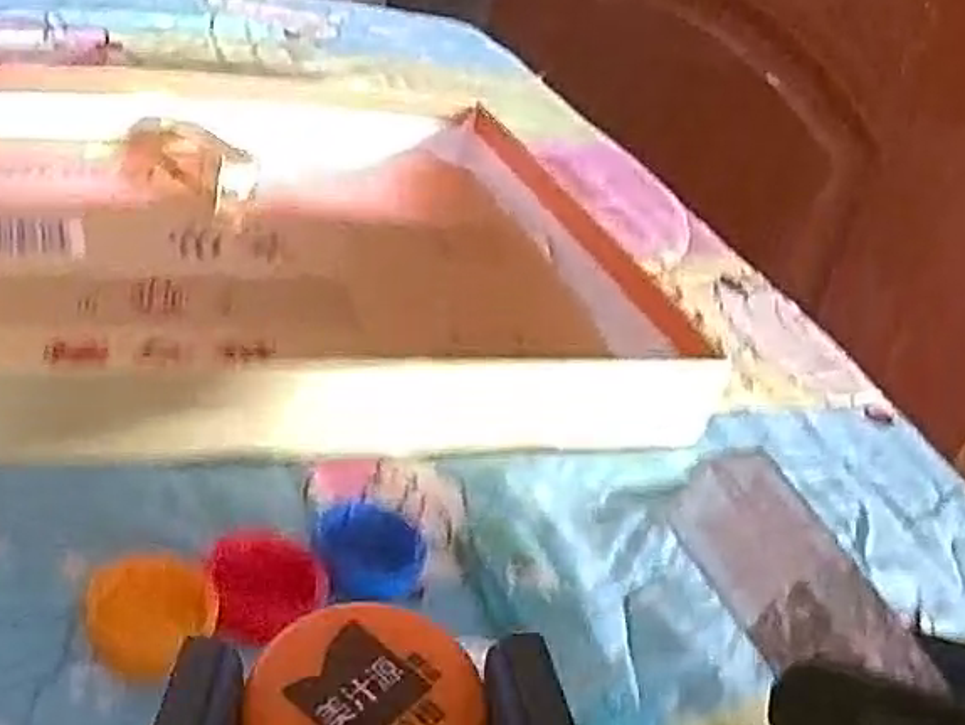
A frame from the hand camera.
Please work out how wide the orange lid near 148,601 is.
3.1 centimeters
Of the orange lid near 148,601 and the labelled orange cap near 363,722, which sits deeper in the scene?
the orange lid
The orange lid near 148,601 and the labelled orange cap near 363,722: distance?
12.7 centimeters
